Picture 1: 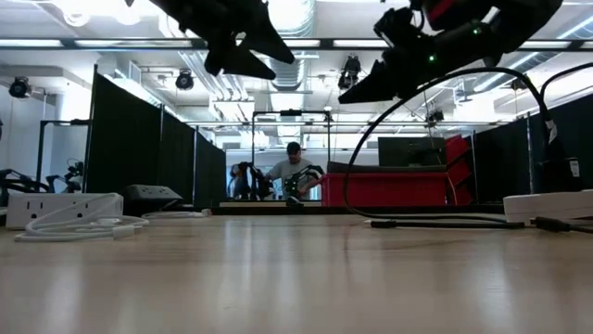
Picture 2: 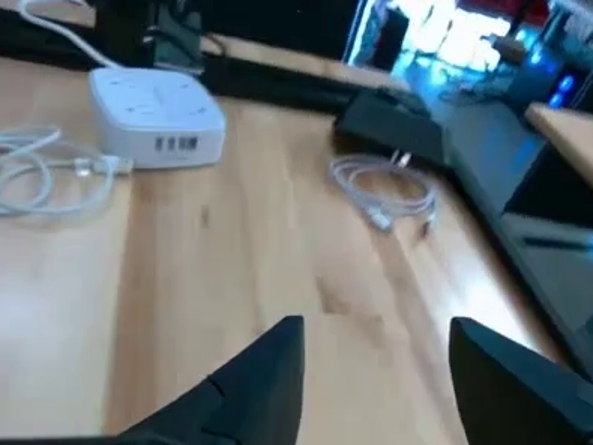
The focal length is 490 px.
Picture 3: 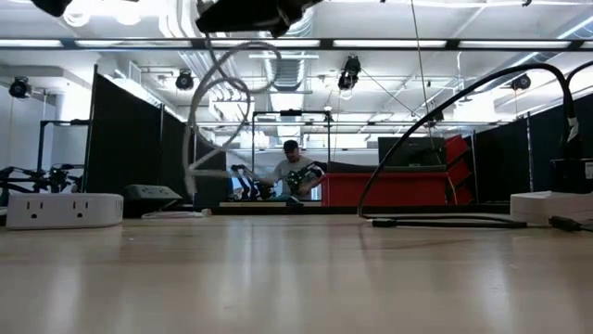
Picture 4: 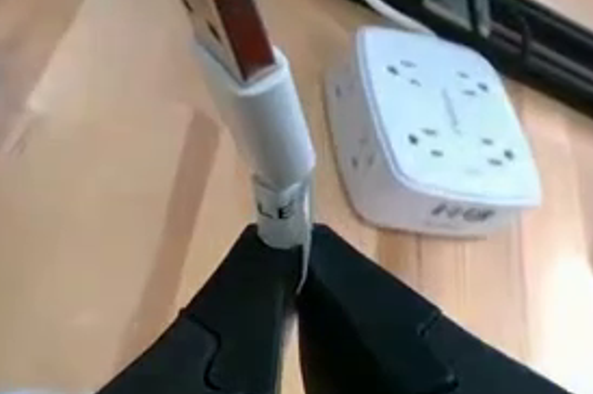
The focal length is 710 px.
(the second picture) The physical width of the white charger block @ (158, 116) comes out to 4.1 in.
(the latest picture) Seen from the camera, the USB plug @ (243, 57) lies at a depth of 3.4 in.
